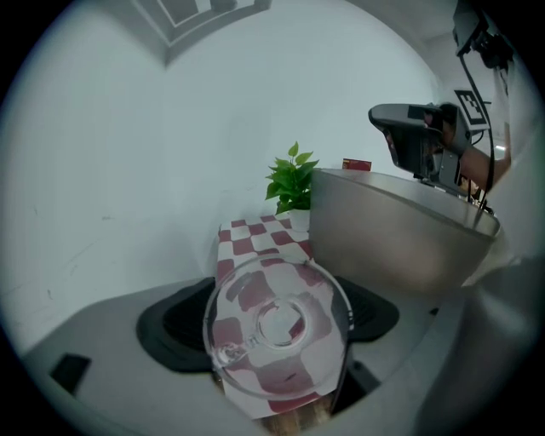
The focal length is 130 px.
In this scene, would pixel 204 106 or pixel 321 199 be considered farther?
pixel 204 106

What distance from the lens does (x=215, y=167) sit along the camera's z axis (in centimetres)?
51.1

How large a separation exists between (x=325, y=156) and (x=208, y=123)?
1.848ft

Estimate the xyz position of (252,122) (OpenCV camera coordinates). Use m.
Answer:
(-0.086, -0.409, 0.464)

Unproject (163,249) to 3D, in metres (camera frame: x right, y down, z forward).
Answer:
(-0.629, 0.174, 0.602)

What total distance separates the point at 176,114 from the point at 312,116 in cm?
60.4

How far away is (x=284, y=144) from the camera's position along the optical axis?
53.3 centimetres

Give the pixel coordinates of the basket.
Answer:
[392, 243]

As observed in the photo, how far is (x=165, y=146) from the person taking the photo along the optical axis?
412 mm

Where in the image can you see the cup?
[277, 335]

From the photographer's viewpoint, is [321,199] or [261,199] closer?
[321,199]

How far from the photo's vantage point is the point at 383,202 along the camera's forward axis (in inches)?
3.75

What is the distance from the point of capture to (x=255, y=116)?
455 mm

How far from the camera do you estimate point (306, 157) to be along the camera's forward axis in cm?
31.5

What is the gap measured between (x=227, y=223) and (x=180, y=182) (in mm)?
288

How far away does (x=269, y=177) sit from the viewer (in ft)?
1.00

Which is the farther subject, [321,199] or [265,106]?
[265,106]

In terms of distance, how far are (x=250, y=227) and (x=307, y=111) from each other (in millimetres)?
593

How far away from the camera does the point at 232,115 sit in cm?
43.3
